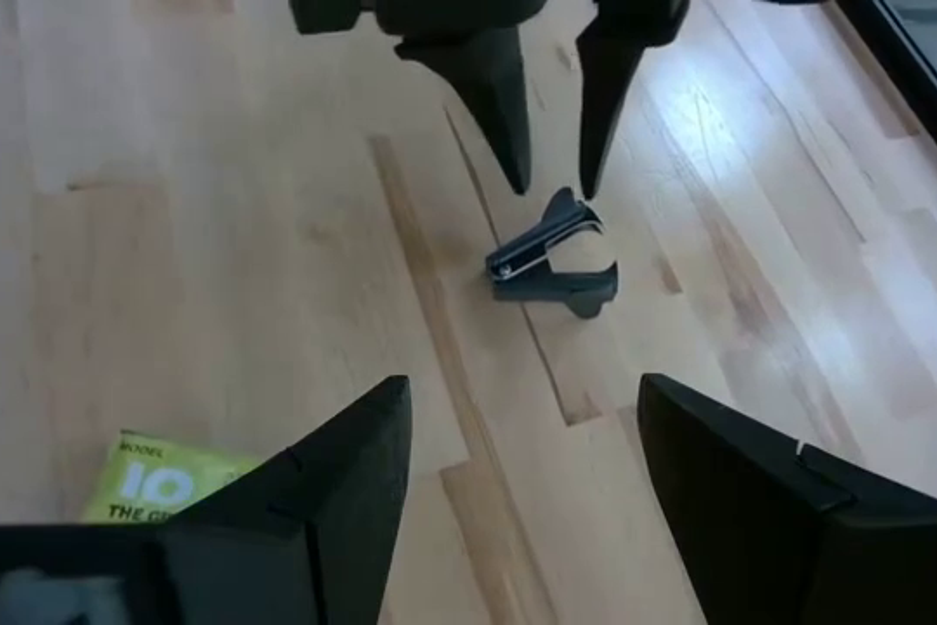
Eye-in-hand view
Q1. The small yellow-green printed box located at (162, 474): lateral and vertical shift needed to align the TCP? [centimetres]
A1. left 11.1; down 5.3

Q2. How far forward must the end effector still travel before its fingertips draw level with the small yellow-green printed box? [centimetres]
A2. 4.9

Q3. In this image, is the dark grey staple remover less than 22 centimeters from the tips of the fingers?
A3. yes

